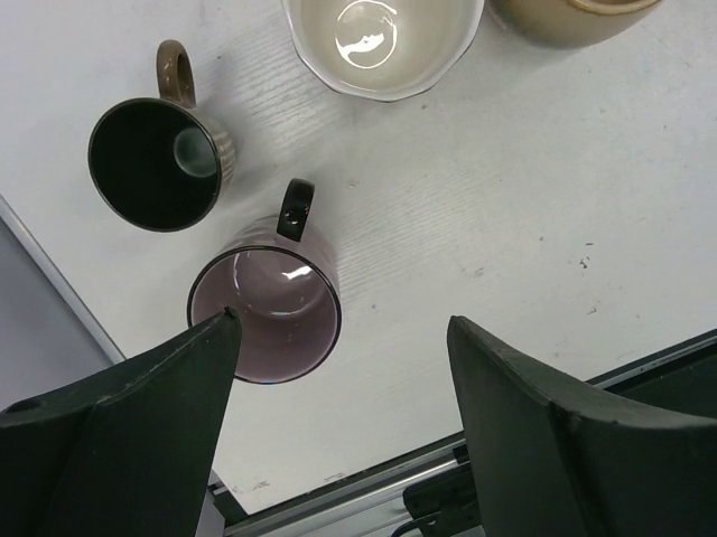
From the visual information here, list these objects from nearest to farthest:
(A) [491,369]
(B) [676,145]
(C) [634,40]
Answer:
(A) [491,369]
(C) [634,40]
(B) [676,145]

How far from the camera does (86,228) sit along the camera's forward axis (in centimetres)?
31.9

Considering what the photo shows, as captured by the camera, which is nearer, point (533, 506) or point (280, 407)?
point (533, 506)

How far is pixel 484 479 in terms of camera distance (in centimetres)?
10.7

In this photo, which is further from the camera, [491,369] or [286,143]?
[286,143]

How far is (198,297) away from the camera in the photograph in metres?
0.255

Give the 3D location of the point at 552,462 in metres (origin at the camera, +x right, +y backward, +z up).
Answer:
(0.031, -0.069, -0.030)

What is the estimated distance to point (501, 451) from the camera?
0.308 feet

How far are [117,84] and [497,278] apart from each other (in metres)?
0.303

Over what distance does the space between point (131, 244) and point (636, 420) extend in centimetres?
33.6

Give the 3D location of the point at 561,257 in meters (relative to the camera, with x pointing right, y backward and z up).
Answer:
(0.160, -0.341, 0.012)

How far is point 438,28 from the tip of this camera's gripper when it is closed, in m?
0.157

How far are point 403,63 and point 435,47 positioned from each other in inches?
3.42

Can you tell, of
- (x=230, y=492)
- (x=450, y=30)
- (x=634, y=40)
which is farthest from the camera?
(x=230, y=492)

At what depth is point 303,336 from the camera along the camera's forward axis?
0.302 m

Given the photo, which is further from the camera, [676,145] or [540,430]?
[676,145]

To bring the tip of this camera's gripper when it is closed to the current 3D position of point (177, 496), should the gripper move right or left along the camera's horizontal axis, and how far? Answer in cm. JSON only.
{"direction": "left", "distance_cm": 3.7}

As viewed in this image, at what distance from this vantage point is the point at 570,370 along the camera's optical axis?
1.241 ft

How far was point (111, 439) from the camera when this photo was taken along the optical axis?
0.246ft

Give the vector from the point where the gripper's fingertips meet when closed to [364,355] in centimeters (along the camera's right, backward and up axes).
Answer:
(1.2, -21.5, -5.0)

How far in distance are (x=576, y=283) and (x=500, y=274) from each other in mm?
64

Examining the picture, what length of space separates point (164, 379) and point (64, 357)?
33.0 cm

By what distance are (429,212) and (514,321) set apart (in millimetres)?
119

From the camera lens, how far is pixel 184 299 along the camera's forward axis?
34.1 centimetres

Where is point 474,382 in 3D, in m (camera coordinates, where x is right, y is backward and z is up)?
(0.031, -0.116, -0.029)

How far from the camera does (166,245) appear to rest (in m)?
0.325

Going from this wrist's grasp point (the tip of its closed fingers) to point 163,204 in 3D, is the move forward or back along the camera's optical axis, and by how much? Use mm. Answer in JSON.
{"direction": "forward", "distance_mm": 108}
